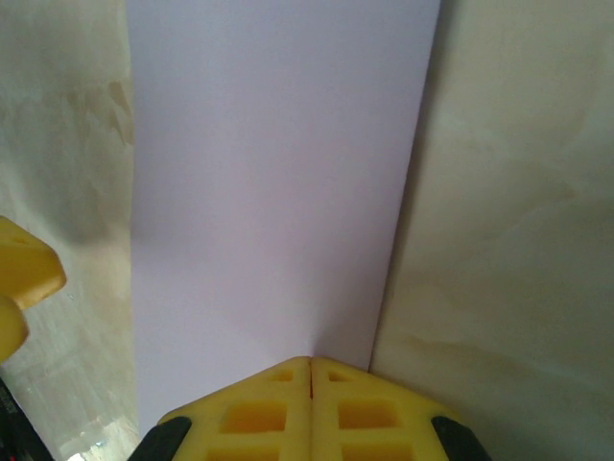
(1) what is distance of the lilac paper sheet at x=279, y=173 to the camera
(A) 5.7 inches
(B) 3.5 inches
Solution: B
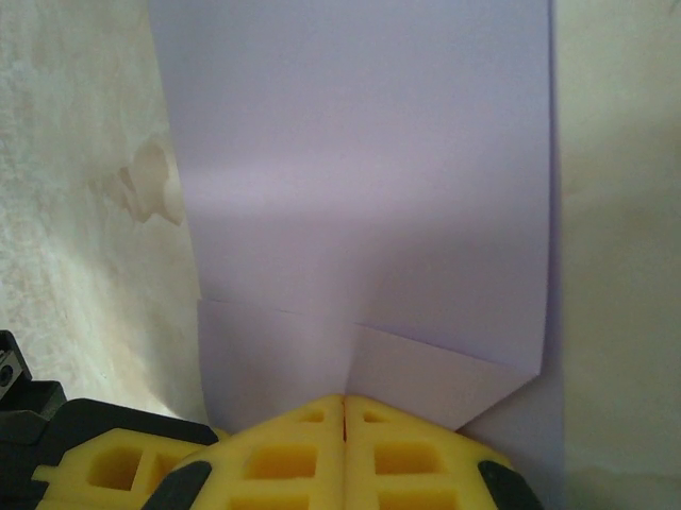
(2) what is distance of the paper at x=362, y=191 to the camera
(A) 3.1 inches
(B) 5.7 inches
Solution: A
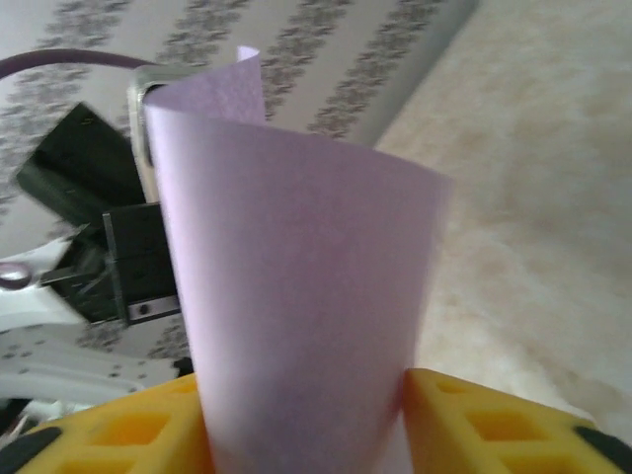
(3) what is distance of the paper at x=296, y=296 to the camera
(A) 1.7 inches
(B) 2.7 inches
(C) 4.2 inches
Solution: B
